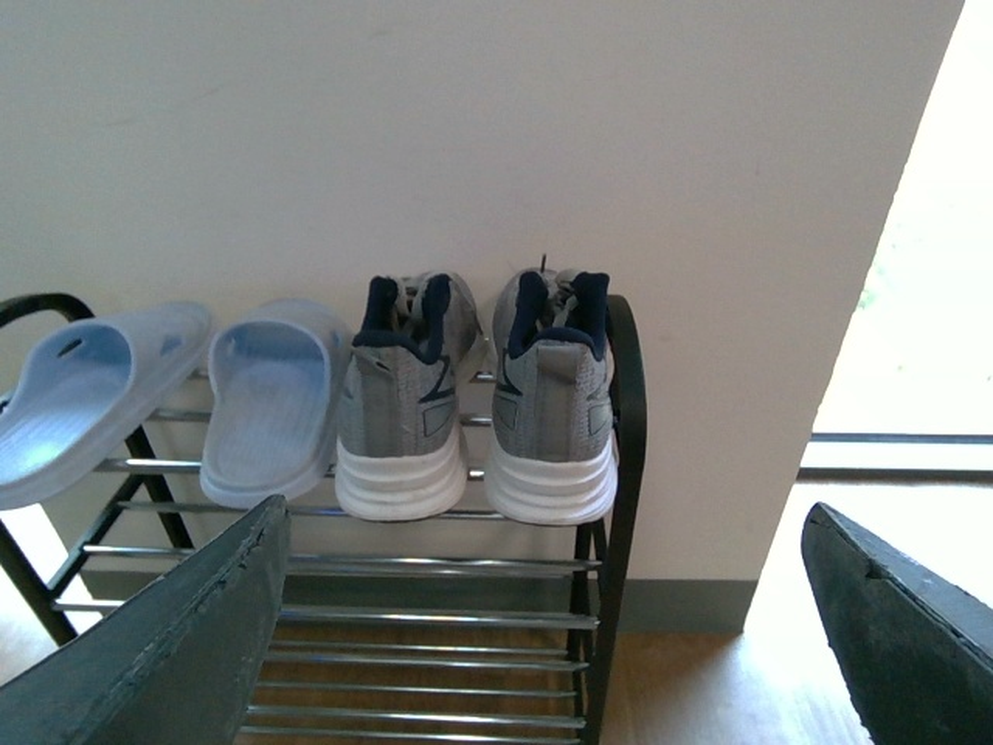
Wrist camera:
Quick sanity check: is the shoe located at [553, 461] closer than 64 cm to the end effector tips?
yes
